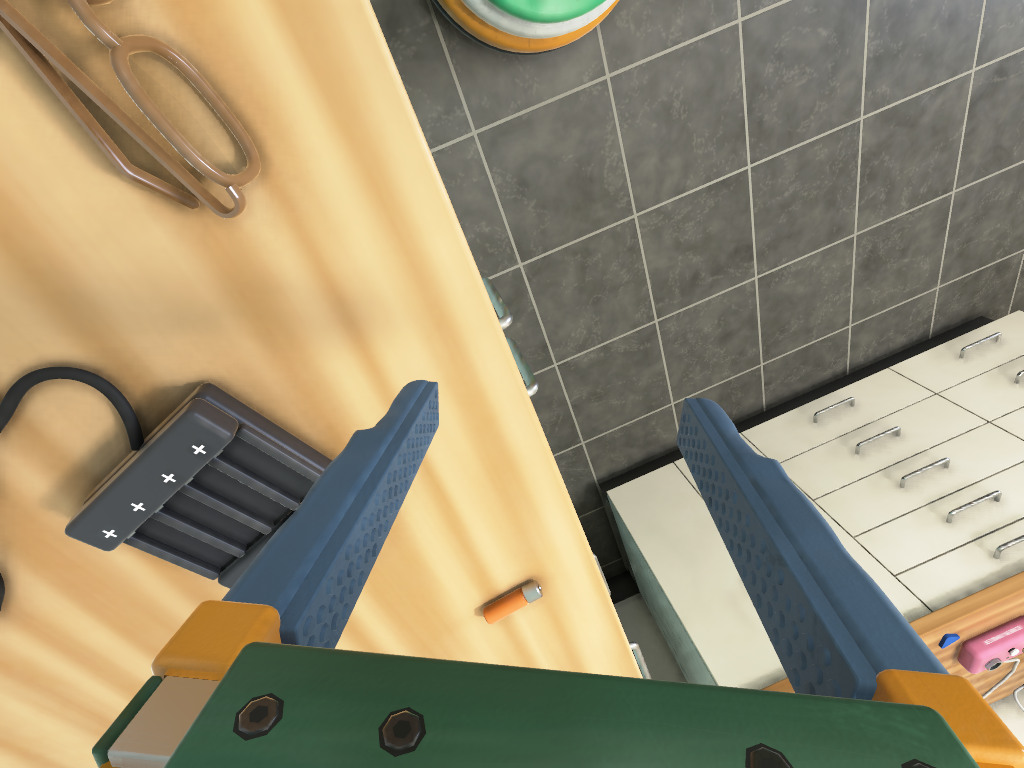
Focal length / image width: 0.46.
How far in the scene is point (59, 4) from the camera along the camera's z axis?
17.8cm

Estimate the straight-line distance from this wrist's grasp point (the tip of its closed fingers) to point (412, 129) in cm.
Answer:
15.0

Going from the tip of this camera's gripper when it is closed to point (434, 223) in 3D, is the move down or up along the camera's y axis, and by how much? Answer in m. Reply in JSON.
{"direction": "up", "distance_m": 0.089}

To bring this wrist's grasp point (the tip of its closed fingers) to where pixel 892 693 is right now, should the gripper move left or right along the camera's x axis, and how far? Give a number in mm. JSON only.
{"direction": "right", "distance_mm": 36}

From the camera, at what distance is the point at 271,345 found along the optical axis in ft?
0.845

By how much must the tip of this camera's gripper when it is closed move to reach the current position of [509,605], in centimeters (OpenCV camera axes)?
(-1.7, 16.7, 22.6)

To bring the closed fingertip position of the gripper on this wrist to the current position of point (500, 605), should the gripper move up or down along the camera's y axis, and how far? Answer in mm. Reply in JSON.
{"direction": "down", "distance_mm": 168}

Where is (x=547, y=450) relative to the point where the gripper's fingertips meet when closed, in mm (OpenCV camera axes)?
(9, 36, 170)

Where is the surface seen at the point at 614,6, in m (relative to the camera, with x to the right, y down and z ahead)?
(0.185, -0.682, 0.892)

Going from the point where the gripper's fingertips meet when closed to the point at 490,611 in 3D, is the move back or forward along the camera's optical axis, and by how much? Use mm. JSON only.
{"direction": "forward", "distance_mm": 228}

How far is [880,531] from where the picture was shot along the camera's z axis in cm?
114.4

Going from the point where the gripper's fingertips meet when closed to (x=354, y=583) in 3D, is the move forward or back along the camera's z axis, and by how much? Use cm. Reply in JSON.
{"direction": "back", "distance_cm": 7.1}

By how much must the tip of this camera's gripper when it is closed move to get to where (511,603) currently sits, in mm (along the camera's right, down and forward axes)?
(-16, 165, 226)

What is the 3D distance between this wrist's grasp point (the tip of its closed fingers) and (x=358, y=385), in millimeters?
153

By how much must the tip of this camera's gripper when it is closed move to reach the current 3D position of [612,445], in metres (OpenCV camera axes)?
(0.300, 0.184, 1.385)

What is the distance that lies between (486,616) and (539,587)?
0.158 feet

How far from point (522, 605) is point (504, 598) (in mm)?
16

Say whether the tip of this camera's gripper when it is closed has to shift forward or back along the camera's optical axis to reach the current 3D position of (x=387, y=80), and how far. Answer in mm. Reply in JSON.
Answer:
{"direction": "forward", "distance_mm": 45}

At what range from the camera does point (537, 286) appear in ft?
4.027
